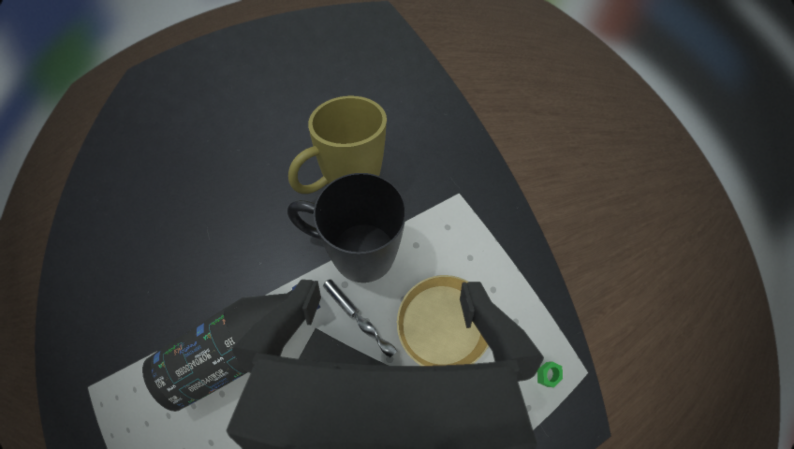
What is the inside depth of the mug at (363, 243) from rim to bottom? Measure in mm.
Approx. 89 mm.
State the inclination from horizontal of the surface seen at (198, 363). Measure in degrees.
Approx. 18°.
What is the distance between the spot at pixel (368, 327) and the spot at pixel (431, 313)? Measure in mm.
Approx. 65 mm.
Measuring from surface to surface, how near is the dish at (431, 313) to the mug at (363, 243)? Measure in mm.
Approx. 30 mm.
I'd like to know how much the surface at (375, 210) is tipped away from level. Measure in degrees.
Approx. 87°.
